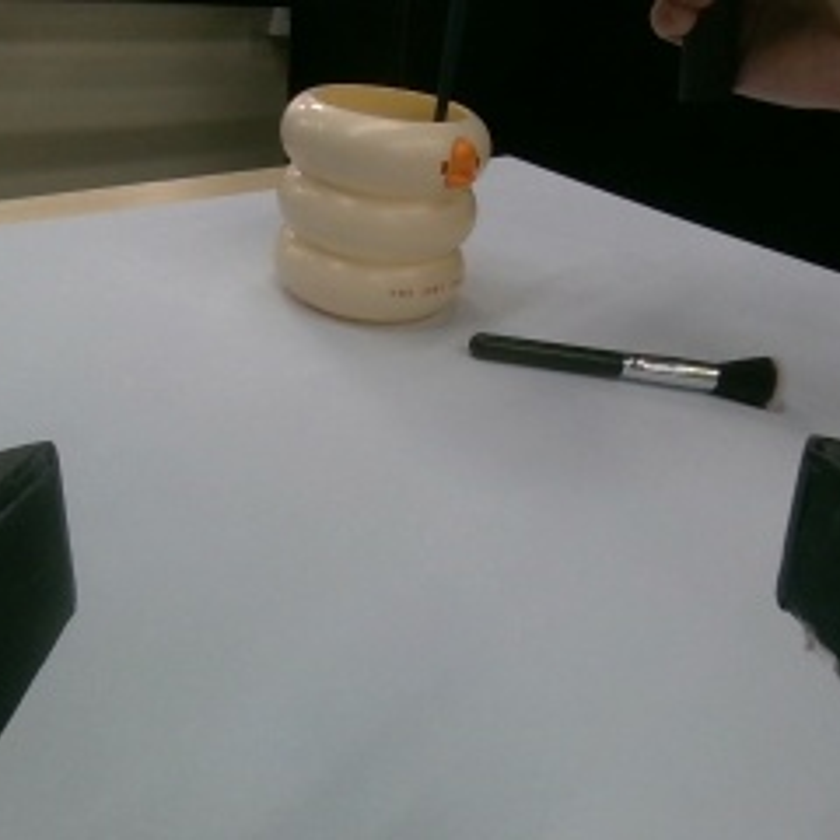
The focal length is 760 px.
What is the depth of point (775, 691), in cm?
21.9
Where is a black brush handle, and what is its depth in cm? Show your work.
Location: (712, 43)
Endpoints: (684, 50), (740, 50)
Apparent size = 740 - 684 = 56 px
Actual size ≈ 2.4 cm
Distance = focal length × actual size / apparent size = 760 × 2.4 / 56 = 32.6 cm
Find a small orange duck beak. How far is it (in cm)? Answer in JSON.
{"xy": [460, 166], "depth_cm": 34.4}
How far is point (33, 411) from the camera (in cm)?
28.9
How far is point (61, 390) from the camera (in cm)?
30.3
